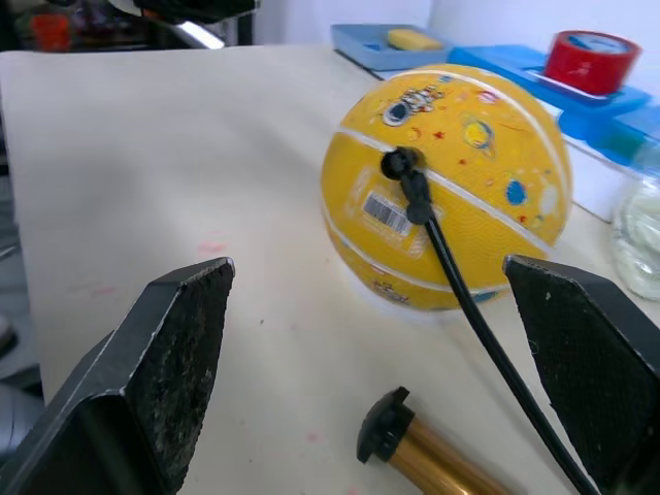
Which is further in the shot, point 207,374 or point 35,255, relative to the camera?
point 35,255

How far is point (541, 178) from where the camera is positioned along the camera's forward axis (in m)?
0.226

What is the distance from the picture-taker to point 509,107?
22.9cm

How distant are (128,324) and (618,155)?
509mm

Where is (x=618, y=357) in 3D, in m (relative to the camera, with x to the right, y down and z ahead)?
(0.046, 0.018, 0.063)

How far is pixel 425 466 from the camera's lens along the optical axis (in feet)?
0.675

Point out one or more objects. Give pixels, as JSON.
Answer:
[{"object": "black hose", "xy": [486, 329]}]

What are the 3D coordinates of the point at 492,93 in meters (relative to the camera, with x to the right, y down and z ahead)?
(0.095, -0.089, 0.232)

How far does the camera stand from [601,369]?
6.7cm

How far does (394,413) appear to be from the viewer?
8.31 inches

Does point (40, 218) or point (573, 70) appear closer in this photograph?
point (40, 218)

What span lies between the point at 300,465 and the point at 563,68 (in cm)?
54.4

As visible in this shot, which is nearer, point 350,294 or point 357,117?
point 357,117

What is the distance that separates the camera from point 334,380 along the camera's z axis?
0.873 feet

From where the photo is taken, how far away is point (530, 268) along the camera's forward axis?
9.1 cm

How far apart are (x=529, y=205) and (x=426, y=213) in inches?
2.73

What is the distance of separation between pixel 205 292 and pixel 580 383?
7.4 cm

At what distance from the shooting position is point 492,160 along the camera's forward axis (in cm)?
22.2
